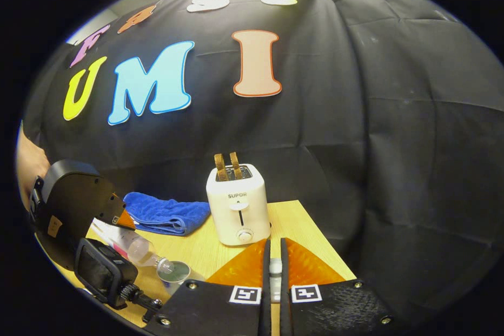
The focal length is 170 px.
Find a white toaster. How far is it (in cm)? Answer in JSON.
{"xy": [237, 199], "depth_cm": 33.5}
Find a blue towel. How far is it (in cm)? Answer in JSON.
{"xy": [165, 217], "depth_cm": 43.0}
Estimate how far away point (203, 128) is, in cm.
50.9
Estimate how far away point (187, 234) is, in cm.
39.7
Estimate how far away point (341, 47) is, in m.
0.460
